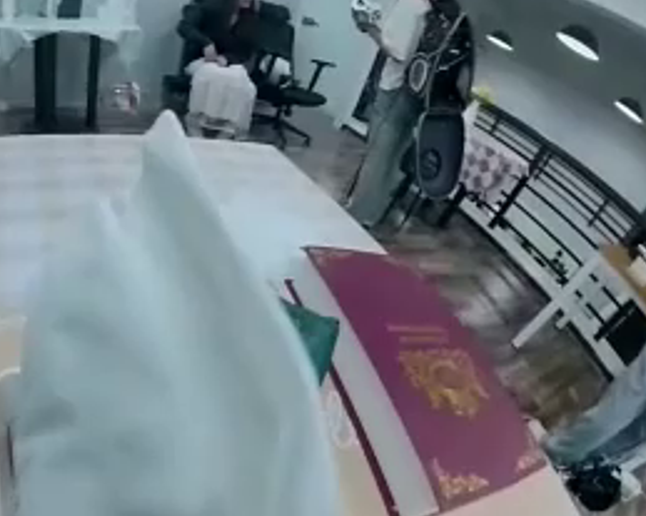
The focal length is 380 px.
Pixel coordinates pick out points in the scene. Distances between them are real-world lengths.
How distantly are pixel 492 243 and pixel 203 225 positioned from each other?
12.678ft

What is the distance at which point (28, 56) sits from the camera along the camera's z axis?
2.207 meters

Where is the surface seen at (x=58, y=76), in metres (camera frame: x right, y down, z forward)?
(-1.682, -1.407, 2.176)

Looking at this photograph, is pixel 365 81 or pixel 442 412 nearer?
pixel 442 412

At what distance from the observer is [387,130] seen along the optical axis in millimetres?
2031

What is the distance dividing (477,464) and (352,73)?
450.5 centimetres

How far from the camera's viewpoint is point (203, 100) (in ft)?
8.336

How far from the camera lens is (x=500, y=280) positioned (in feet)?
9.885

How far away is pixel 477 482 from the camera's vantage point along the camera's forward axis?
0.271 meters

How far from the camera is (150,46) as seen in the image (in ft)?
9.300

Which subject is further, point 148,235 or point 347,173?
point 347,173

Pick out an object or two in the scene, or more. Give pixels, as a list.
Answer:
- tissues (160, 442)

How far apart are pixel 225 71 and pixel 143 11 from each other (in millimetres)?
999

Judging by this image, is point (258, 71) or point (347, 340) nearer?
point (347, 340)

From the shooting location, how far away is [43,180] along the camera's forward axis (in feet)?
1.302

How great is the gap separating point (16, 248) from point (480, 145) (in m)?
2.897

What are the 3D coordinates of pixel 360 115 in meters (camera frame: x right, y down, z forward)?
(0.478, -1.611, 4.594)

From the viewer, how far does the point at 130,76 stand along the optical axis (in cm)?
278.3
